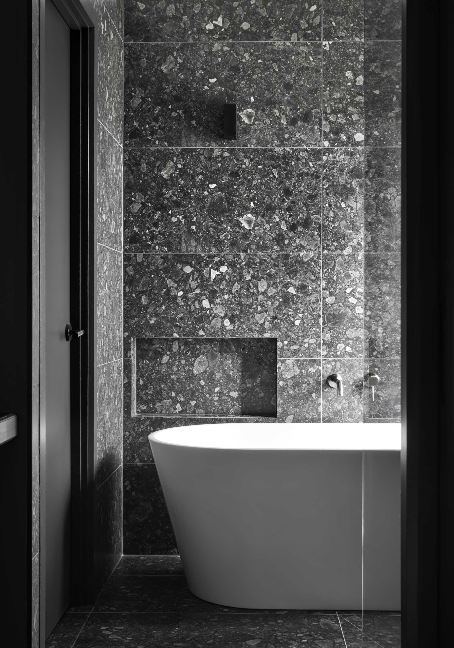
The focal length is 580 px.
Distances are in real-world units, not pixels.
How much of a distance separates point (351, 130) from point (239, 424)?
1.70 metres

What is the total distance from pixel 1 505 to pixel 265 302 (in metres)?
1.86

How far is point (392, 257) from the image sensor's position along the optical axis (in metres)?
1.24

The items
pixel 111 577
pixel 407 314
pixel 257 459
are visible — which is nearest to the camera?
pixel 407 314

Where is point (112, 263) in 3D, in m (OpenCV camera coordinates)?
(-0.58, -0.30, 2.92)

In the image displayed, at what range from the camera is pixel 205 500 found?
7.76ft

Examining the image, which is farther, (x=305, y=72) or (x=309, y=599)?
(x=305, y=72)

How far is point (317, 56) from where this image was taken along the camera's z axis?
3.14 meters

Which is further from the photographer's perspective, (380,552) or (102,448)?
(102,448)

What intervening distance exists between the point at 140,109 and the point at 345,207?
1237mm

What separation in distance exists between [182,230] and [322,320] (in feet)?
2.97

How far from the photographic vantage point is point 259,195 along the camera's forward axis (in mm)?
3156

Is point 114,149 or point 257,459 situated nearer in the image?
point 257,459

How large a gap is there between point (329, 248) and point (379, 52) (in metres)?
1.80

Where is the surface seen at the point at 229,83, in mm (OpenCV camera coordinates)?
(15, -1314, 3160)

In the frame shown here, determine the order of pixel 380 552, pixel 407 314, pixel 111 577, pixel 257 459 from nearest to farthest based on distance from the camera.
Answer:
pixel 407 314, pixel 380 552, pixel 257 459, pixel 111 577

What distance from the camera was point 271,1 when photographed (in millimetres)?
3139

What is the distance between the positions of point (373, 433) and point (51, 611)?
5.18 feet

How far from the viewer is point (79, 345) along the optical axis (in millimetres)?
2523

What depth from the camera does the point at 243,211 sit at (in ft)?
10.4

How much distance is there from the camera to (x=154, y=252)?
3.18 meters

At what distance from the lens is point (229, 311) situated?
3.16m

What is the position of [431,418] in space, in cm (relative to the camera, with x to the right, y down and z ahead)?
(39, 18, 110)
